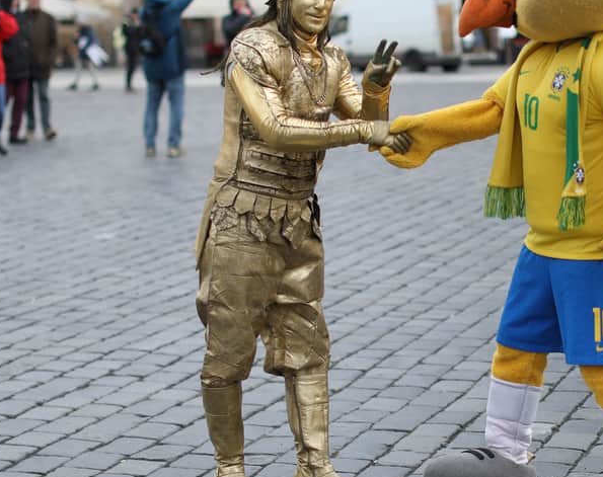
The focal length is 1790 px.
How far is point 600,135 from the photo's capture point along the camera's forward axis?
17.4 feet

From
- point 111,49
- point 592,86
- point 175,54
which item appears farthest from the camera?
point 111,49

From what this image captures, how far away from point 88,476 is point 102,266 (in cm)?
463

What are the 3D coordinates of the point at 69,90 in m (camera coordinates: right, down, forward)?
(-4.42, -2.82, 34.27)

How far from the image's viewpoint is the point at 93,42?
114 feet

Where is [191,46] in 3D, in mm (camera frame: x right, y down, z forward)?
(-3271, -5705, 53125)

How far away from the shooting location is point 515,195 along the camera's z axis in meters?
5.61

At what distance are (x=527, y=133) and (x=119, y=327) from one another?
3.54m

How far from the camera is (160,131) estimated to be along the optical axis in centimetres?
2100

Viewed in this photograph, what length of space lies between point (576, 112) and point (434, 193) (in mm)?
9020

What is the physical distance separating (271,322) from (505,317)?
730mm

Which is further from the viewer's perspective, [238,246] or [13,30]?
[13,30]

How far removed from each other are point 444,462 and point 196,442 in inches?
43.2

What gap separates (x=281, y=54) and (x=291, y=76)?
0.25 ft

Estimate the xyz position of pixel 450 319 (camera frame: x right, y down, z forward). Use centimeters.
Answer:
(72, 39, 864)

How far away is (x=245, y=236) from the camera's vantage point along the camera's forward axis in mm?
5441

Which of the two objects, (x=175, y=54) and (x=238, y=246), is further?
(x=175, y=54)

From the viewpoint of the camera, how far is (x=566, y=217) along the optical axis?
17.2ft

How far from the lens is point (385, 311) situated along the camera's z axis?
8871mm

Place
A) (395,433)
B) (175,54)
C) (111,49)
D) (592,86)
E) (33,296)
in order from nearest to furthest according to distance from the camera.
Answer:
(592,86), (395,433), (33,296), (175,54), (111,49)

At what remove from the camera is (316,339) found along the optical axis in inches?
220

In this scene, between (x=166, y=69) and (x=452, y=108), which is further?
(x=166, y=69)

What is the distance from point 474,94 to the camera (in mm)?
29126
